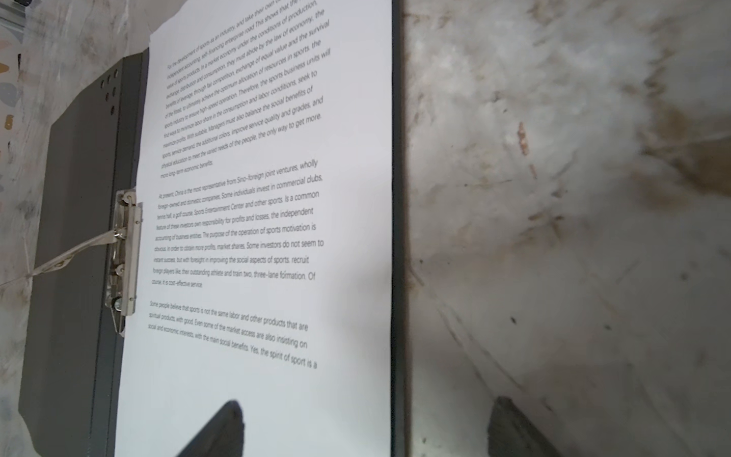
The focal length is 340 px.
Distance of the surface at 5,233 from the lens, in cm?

approx. 52.1 centimetres

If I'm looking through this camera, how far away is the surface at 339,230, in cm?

approx. 13.4 centimetres

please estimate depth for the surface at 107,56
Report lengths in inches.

approx. 12.6 inches

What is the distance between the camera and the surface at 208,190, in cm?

approx. 19.2 centimetres

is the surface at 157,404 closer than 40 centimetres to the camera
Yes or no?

yes

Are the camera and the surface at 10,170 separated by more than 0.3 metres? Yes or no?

yes

